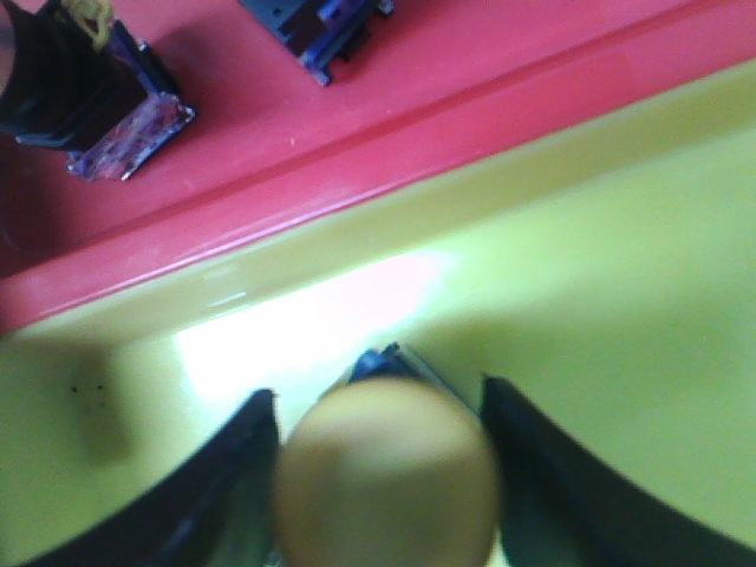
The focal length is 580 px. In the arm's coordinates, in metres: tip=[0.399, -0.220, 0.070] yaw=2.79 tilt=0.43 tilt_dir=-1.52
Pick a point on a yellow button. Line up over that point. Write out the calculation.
Yellow button: pixel (386, 478)
Going straight down, the gripper lands at: (389, 429)
Offset right in the picture ≈ 0.004 m
Offset up in the picture ≈ -0.002 m
Picture right, in the arm's axes = (cos(yaw), sin(yaw)) = (cos(2.79), sin(2.79)) = (-0.939, 0.344)
Picture up, in the arm's axes = (-sin(yaw), cos(yaw)) = (-0.344, -0.939)
Move = offset right × picture right + offset up × picture up = 0.004 × (-0.939, 0.344) + (-0.002) × (-0.344, -0.939) = (-0.003, 0.003) m
Target = tip + move = (0.399, -0.220) + (-0.003, 0.003) = (0.396, -0.217) m
Distance to move = √((-0.003)² + 0.003²) = 0.004 m
Lined up already (within 0.02 m)? 0.004 < 0.02, so yes
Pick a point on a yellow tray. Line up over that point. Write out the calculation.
Yellow tray: pixel (614, 307)
Going straight down, the gripper lands at: (389, 429)
Offset right in the picture ≈ 0.053 m
Offset up in the picture ≈ 0.021 m
Picture right, in the arm's axes = (cos(yaw), sin(yaw)) = (cos(2.79), sin(2.79)) = (-0.939, 0.344)
Picture up, in the arm's axes = (-sin(yaw), cos(yaw)) = (-0.344, -0.939)
Move = offset right × picture right + offset up × picture up = 0.053 × (-0.939, 0.344) + 0.021 × (-0.344, -0.939) = (-0.057, -0.001) m
Target = tip + move = (0.399, -0.220) + (-0.057, -0.001) = (0.342, -0.221) m
Distance to move = √((-0.057)² + (-0.001)²) = 0.057 m
Lined up already (within 0.02 m)? 0.057 ≥ 0.02, so no
